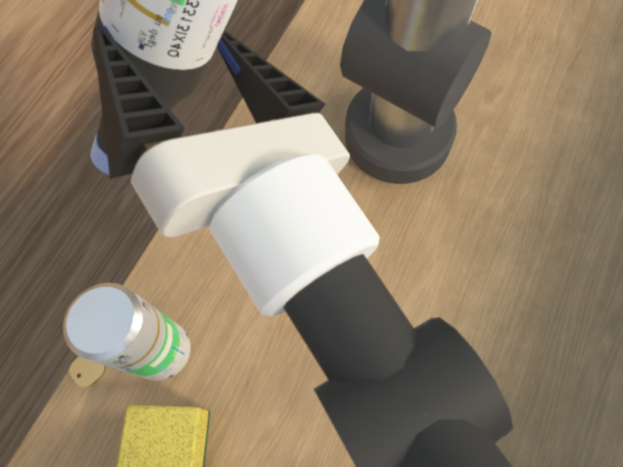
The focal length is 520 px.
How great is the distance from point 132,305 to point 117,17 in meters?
0.19

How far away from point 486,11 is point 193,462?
56.8 cm

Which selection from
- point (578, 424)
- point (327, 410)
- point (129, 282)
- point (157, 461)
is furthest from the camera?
point (129, 282)

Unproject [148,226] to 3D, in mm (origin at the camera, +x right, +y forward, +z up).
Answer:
(-378, 1231, 17)

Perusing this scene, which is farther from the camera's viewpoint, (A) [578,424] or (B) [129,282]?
(B) [129,282]

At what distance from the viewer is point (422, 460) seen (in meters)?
0.20

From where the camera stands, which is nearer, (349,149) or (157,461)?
(157,461)

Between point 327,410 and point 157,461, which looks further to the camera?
point 157,461

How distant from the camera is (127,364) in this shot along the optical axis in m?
0.38

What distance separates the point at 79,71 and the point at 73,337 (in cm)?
61.6

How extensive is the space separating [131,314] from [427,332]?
0.21m

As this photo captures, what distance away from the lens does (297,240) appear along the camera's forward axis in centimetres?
21.9

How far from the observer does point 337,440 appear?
1.457ft

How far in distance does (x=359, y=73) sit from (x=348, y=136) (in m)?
0.10

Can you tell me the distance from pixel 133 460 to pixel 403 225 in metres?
0.31

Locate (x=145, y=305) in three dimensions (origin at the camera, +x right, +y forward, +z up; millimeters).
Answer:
(-116, 372, -51)

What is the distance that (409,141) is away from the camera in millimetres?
496

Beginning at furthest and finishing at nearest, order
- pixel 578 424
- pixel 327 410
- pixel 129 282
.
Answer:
pixel 129 282 > pixel 578 424 > pixel 327 410

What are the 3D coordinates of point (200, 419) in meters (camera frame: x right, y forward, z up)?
(-0.089, 0.423, -0.149)

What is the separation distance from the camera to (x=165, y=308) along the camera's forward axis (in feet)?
1.62

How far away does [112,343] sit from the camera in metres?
0.35

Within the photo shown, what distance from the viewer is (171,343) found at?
421 millimetres

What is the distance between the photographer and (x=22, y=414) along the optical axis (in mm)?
1078
